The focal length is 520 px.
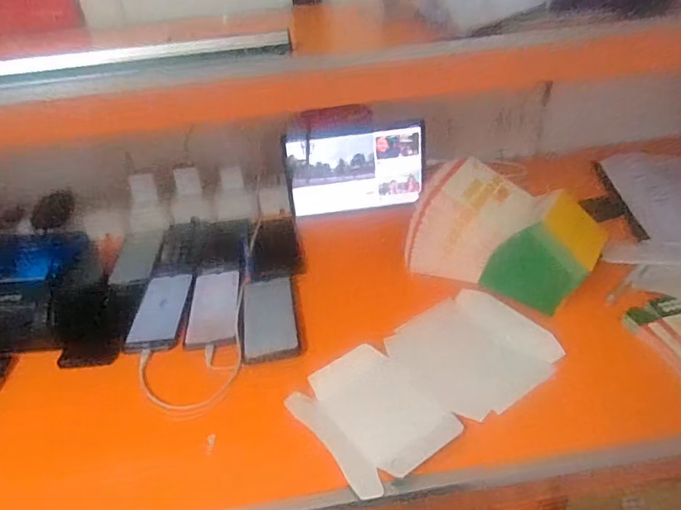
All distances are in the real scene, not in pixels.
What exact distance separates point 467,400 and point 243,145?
58.0 centimetres

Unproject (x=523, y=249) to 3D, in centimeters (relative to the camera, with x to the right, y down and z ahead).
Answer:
(22.4, -0.7, 63.7)

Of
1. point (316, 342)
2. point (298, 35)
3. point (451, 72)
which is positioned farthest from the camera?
point (451, 72)

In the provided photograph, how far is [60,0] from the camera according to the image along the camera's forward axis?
81.3 centimetres

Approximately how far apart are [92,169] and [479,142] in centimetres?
75.9

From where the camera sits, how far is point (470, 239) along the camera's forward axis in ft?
2.325

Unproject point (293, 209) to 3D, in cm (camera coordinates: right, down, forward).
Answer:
(-8.5, -8.2, 94.2)

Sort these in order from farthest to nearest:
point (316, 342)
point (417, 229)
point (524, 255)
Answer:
point (316, 342) > point (417, 229) > point (524, 255)

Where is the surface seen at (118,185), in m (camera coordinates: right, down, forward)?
(-0.397, -0.123, 0.927)

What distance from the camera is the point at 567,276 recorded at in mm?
622

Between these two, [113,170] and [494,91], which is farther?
[494,91]

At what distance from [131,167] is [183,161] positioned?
0.092m

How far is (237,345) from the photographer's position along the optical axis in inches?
26.86

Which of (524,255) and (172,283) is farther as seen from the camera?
(172,283)

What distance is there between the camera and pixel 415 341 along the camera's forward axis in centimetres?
66.6

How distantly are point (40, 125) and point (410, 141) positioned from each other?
63.6cm

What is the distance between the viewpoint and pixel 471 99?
103.8cm

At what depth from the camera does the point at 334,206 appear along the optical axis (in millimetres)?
957

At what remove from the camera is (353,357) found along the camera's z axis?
0.661 m

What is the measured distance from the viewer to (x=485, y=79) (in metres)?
1.010

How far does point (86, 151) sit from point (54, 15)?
219 mm

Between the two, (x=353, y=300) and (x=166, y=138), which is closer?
(x=353, y=300)

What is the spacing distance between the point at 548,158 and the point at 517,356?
646 millimetres
